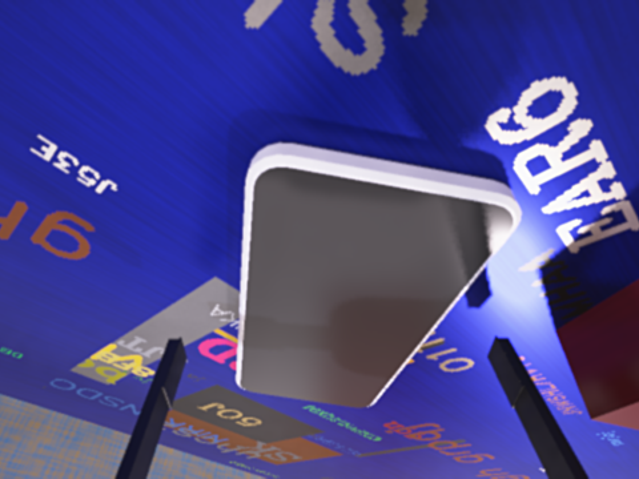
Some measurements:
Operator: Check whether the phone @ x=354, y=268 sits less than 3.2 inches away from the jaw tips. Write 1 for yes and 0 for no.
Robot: 1
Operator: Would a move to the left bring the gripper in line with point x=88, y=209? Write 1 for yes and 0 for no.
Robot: 1
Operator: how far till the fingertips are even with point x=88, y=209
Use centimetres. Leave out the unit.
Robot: 1.1
